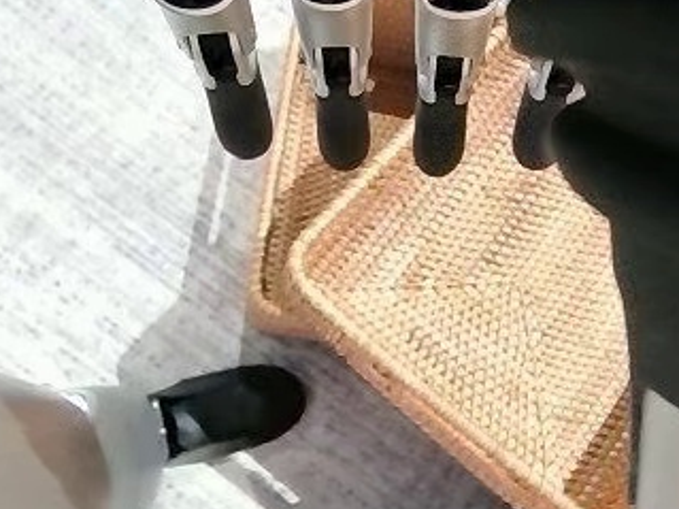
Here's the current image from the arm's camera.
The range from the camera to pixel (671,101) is 0.051 meters.
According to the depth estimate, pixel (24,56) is 0.637 meters from the camera.
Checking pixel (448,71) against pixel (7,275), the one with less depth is pixel (448,71).
